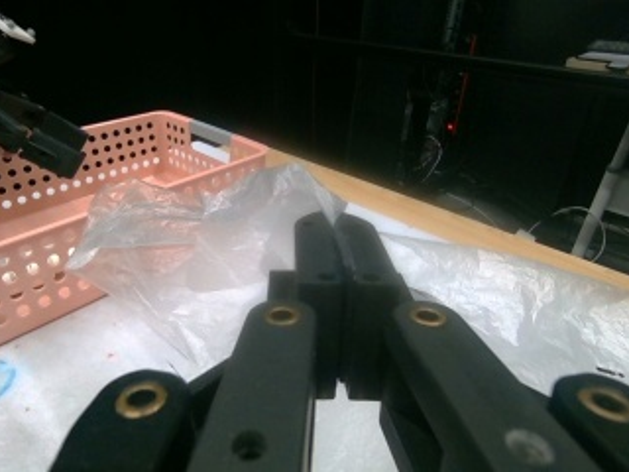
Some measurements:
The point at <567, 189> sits 163cm from the camera.
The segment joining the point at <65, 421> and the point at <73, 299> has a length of 11cm.
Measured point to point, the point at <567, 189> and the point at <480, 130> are 48cm apart.
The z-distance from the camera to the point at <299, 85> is 154cm.
